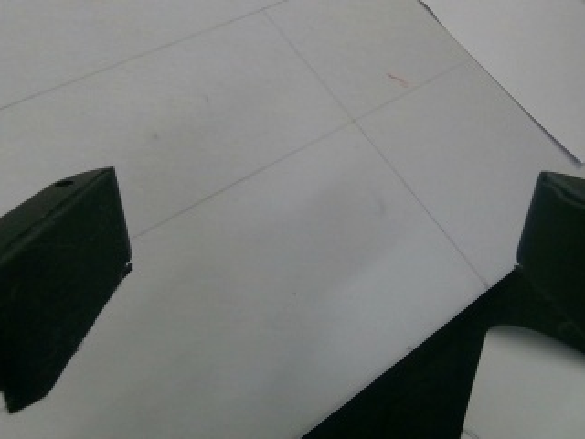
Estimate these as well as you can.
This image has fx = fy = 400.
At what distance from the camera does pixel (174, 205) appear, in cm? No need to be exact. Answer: Roughly 18cm from the viewpoint.
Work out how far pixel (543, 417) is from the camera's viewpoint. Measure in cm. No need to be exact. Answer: Pixel (543, 417) sits about 19cm away.
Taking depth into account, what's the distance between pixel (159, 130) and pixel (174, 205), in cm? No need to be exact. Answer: I get 4cm.
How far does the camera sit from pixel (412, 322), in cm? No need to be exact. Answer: Approximately 18cm.
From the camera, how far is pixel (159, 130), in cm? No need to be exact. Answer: 20cm, roughly.
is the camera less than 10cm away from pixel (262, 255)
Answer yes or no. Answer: No.
